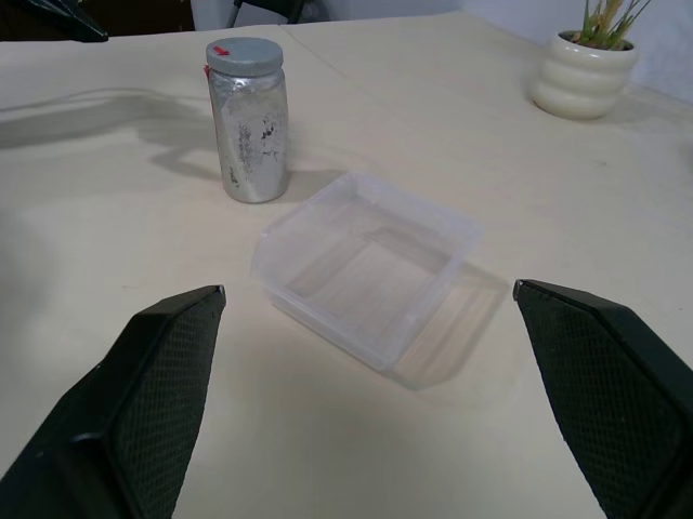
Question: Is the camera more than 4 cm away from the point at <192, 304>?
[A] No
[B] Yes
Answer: B

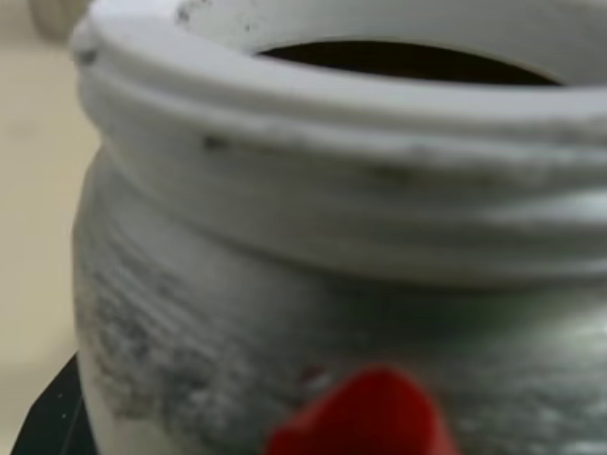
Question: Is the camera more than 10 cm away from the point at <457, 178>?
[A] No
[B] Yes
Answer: A

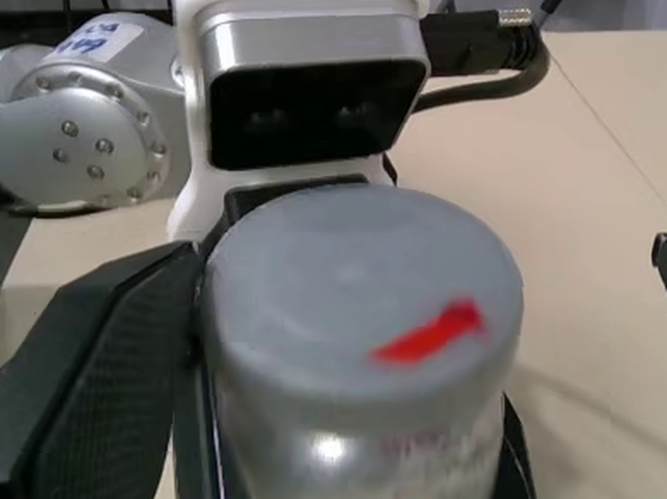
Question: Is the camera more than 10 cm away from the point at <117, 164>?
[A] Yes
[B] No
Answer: A

